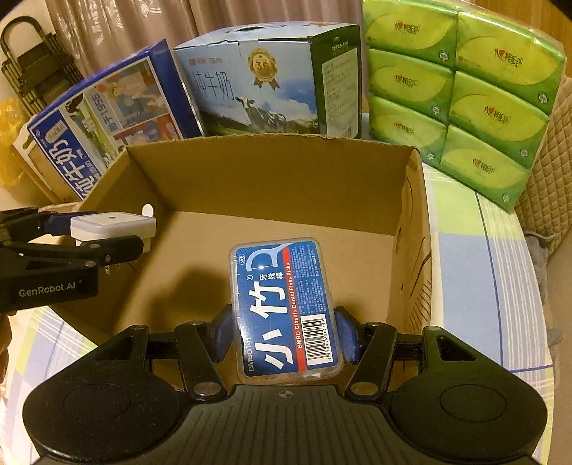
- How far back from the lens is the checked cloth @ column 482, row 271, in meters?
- Somewhere near 0.254 m.
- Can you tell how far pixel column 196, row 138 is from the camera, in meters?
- It's about 0.247 m away.
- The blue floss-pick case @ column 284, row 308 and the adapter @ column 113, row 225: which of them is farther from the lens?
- Farther: the adapter
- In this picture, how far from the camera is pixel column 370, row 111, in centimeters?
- Maybe 36.8 cm.
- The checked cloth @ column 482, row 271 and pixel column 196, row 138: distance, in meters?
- About 0.355 m, straight-line.
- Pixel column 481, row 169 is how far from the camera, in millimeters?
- The camera is 282 mm from pixel column 481, row 169.
